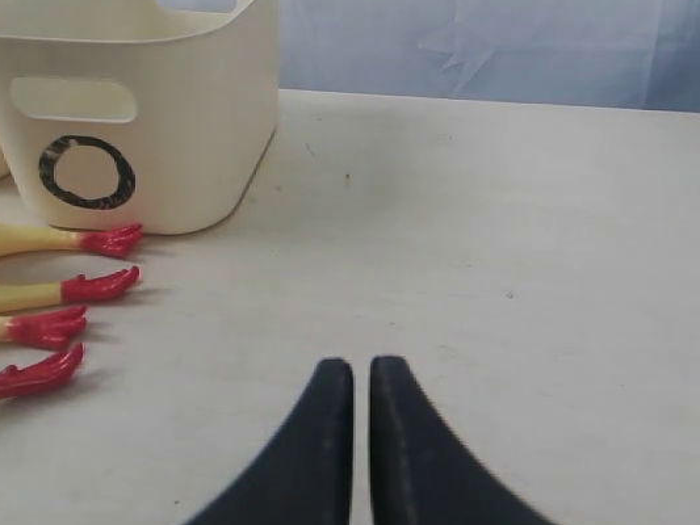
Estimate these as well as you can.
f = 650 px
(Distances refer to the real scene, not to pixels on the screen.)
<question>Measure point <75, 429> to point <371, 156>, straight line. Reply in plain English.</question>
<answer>distance from point <75, 429> to point <371, 156> is roughly 32.7 centimetres</answer>
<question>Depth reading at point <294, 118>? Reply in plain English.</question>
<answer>Measured from the camera, point <294, 118> is 62.0 centimetres away.</answer>
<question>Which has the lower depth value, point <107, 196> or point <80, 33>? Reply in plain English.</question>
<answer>In the comparison between point <107, 196> and point <80, 33>, the closer to the camera is point <107, 196>.</answer>
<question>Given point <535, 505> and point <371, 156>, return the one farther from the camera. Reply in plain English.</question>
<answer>Seen from the camera, of point <535, 505> and point <371, 156> the further one is point <371, 156>.</answer>
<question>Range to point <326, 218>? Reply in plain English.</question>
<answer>The depth of point <326, 218> is 48.0 centimetres.</answer>
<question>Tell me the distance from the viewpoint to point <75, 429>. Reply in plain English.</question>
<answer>Seen from the camera, point <75, 429> lies at a depth of 32.9 centimetres.</answer>
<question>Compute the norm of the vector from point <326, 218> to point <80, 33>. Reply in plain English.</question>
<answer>Taking depth into account, point <326, 218> and point <80, 33> are 27.1 centimetres apart.</answer>
